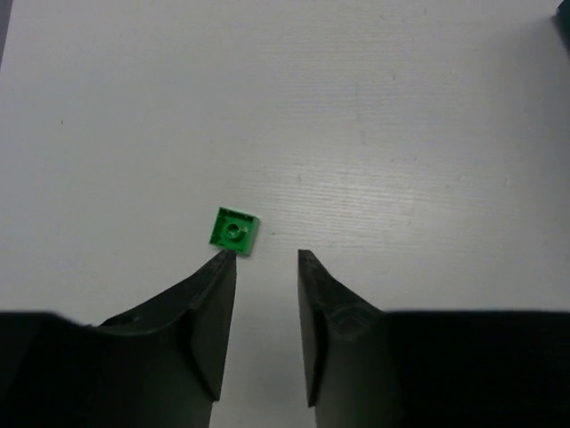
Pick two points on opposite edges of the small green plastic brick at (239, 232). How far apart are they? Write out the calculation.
Physical size ≈ 3.5 cm
Edge pixels: (215, 225), (255, 237)
Apparent size = √((255 − 215)² + (237 − 225)²) = 42 px
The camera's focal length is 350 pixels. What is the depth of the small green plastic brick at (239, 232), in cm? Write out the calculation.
Depth = focal length × physical size ÷ apparent size = 350 × 3.5 ÷ 42 = 29.2 cm
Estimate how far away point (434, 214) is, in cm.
28.3
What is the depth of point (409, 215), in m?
0.29
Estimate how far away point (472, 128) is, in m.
0.29
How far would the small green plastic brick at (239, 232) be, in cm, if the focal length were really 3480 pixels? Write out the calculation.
Depth = focal length × physical size ÷ apparent size = 3480 × 3.5 ÷ 42 = 290.0 cm
